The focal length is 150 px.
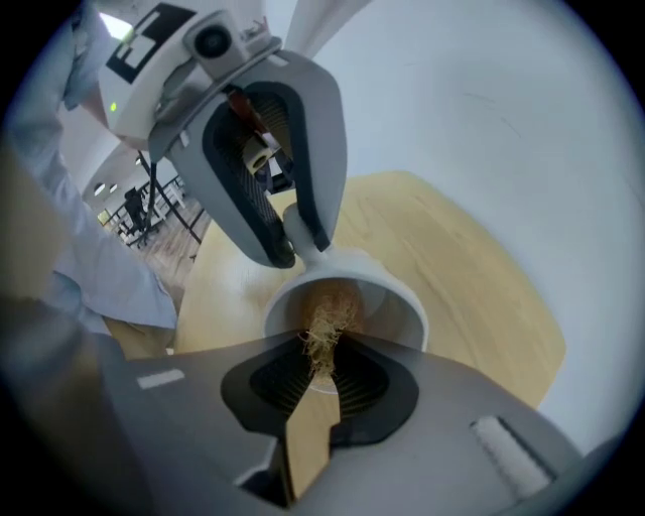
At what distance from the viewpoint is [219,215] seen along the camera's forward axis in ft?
0.216

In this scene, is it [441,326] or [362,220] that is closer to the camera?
[441,326]

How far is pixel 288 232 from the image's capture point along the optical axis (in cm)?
8.0

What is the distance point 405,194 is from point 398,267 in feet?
0.742

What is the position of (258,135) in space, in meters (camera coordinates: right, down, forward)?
(-0.053, -0.096, 0.097)

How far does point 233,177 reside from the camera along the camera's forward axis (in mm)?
63

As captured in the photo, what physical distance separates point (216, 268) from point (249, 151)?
0.756 ft

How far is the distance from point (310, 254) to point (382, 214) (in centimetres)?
25.8

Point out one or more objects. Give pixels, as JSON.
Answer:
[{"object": "straw-coloured scrubber", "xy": [326, 320]}, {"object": "cup", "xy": [394, 295]}]

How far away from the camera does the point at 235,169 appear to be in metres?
0.067

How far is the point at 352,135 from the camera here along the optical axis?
2.126 ft

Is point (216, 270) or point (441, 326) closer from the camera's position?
point (441, 326)

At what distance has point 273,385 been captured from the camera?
0.057 m

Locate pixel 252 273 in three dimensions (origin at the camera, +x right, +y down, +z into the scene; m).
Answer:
(-0.116, 0.029, 0.230)

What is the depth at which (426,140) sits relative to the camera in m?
0.298

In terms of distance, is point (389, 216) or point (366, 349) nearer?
point (366, 349)

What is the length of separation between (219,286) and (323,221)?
24.3 cm

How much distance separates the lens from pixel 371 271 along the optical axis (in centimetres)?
7.1
